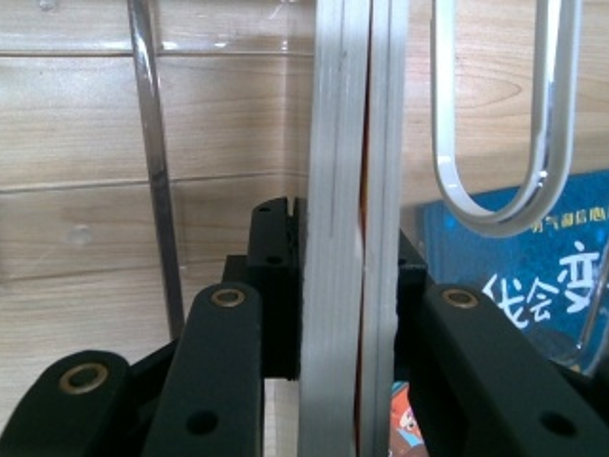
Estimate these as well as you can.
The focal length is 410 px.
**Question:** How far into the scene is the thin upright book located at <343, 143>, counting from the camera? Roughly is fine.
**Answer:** It's 7cm away.

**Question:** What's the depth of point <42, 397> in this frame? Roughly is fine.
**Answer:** The depth is 5cm.

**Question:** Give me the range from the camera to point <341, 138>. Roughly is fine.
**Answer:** Its depth is about 7cm.

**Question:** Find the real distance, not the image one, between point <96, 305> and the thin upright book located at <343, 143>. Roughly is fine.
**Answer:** They're about 17cm apart.

